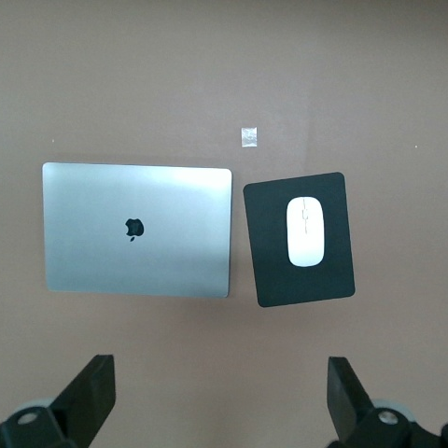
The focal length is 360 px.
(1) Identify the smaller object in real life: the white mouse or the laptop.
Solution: The white mouse
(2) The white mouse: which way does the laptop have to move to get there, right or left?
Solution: Right
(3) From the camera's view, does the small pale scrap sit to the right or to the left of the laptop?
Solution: Right
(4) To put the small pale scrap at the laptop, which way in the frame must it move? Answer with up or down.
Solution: Down
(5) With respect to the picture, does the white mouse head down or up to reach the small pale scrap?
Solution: Up
